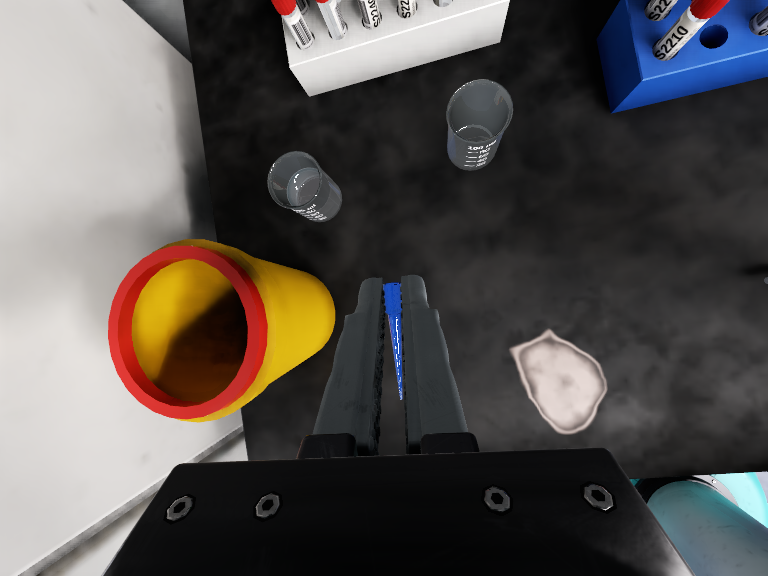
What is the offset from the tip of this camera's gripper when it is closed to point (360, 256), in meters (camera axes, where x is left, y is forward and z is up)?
(0.031, 0.190, 0.037)

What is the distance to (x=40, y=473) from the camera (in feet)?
0.821

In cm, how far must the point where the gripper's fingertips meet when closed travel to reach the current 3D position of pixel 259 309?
9.2

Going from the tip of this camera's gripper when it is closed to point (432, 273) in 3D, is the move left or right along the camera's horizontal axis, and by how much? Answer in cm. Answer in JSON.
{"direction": "right", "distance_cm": 4.7}

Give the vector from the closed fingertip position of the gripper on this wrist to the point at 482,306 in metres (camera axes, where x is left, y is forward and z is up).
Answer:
(-0.097, 0.166, -0.018)

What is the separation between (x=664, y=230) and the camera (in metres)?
0.306

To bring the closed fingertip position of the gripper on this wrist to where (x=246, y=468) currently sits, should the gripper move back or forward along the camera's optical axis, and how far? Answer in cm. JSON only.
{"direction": "back", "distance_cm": 10.8}

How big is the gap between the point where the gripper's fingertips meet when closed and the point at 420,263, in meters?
0.183

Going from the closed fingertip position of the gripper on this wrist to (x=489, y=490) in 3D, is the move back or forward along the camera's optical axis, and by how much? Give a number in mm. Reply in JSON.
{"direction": "back", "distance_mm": 116}

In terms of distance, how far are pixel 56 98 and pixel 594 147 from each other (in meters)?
0.520

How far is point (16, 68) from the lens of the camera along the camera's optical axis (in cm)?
27.9

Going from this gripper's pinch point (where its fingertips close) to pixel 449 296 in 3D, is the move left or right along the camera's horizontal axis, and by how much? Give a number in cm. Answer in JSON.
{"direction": "right", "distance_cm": 6.4}

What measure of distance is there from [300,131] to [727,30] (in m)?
0.387

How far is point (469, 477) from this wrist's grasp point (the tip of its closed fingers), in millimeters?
118

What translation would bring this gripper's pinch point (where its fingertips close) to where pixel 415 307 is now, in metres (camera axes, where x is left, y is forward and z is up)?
(-0.008, -0.038, -0.006)

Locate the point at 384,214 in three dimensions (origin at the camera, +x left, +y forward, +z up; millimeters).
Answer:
(-1, 354, 81)

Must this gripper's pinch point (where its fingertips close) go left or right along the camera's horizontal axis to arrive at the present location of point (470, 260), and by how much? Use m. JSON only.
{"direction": "right", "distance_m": 0.085}

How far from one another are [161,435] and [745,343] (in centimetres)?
58.7

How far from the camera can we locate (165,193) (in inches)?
16.38

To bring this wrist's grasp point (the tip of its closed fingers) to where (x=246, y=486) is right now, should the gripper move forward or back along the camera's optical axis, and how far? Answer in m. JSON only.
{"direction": "back", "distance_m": 0.112}
